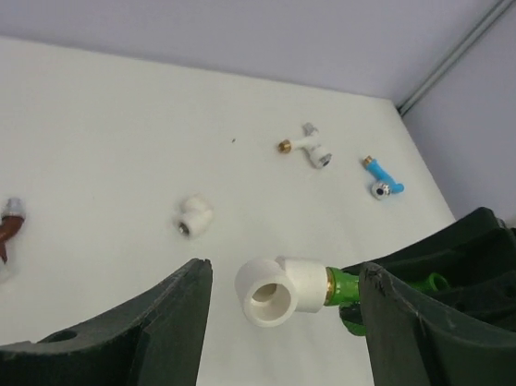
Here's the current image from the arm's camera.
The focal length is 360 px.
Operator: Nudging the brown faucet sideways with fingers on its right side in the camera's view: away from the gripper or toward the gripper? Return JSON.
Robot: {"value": "away from the gripper"}
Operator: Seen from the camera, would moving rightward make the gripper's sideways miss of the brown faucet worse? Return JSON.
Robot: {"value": "yes"}
